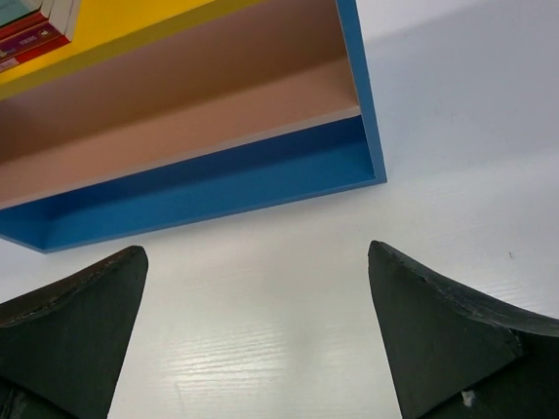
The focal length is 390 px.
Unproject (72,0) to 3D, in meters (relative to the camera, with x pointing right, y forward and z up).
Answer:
(-0.147, 0.265, 0.149)

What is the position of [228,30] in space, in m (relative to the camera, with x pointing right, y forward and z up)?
(-0.055, 0.409, 0.192)

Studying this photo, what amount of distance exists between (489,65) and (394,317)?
0.451 metres

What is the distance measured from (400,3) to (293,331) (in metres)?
0.472

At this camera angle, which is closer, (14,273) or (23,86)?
(23,86)

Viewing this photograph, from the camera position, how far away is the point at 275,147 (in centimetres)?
49.6

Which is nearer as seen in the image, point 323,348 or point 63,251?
point 323,348

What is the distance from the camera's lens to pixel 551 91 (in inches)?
16.65

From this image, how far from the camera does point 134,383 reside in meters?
0.432

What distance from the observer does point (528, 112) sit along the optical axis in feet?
1.381

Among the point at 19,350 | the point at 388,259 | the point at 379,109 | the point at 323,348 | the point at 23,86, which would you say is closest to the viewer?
the point at 19,350

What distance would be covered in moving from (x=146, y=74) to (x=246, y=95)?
138 millimetres

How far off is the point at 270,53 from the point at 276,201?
0.167 metres

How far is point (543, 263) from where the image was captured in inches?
14.03

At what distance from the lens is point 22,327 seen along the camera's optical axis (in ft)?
0.246

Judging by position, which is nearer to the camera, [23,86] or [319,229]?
[23,86]

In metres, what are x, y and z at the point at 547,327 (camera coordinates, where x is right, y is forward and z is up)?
(0.048, 0.069, -0.021)

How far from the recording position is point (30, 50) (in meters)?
0.256

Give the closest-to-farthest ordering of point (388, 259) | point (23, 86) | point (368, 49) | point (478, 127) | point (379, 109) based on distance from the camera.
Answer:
point (388, 259) < point (23, 86) < point (478, 127) < point (379, 109) < point (368, 49)

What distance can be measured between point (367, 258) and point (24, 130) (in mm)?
434

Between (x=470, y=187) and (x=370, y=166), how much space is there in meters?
0.106

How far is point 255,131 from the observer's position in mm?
343

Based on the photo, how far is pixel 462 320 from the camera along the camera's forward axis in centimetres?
7.9
